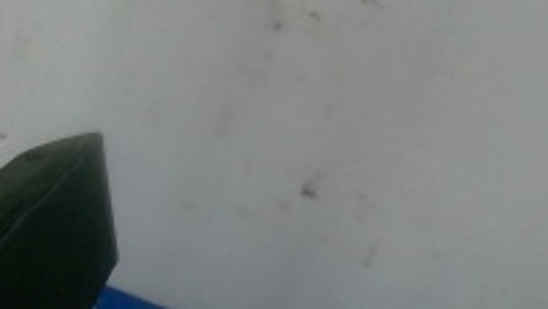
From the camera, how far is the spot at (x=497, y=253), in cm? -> It's about 25.7 cm away.
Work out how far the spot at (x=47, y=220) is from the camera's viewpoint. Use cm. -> Approximately 7.8 cm.
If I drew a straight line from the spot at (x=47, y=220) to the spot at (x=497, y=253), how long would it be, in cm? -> About 22.4 cm apart.
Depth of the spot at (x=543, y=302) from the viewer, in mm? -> That's 257 mm.
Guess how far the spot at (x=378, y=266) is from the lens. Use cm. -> Roughly 26.9 cm from the viewpoint.
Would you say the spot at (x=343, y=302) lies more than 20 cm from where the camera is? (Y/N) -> Y
